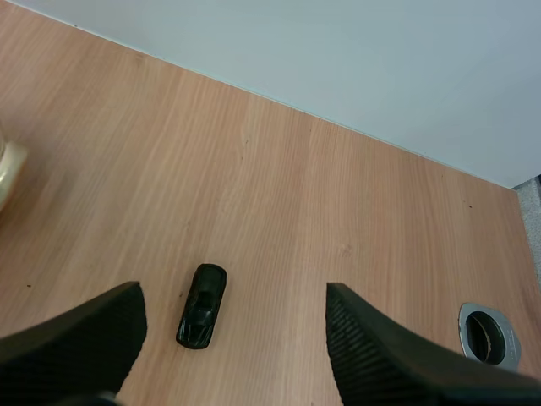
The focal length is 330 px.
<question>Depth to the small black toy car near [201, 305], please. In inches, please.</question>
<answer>about 10.3 inches</answer>
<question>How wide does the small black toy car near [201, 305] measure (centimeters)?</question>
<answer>about 2.7 centimeters</answer>
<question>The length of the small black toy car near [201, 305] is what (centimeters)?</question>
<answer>about 6.7 centimeters</answer>
